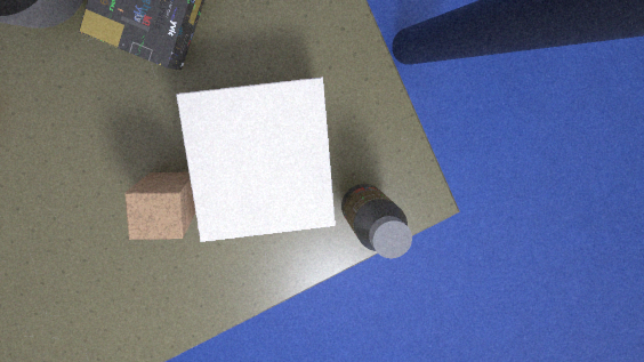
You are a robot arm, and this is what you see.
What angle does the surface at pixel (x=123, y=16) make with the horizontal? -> about 0°
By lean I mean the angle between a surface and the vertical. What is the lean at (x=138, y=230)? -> about 90°
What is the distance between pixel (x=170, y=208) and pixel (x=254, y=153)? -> about 7.9 centimetres
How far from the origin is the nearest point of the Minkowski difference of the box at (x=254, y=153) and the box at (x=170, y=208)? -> about 0.4 centimetres
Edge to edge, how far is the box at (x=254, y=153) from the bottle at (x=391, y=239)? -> about 1.5 centimetres
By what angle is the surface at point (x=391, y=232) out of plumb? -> about 90°
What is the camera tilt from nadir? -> about 14°
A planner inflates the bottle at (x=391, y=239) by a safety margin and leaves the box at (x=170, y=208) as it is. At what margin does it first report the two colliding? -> about 13.9 centimetres
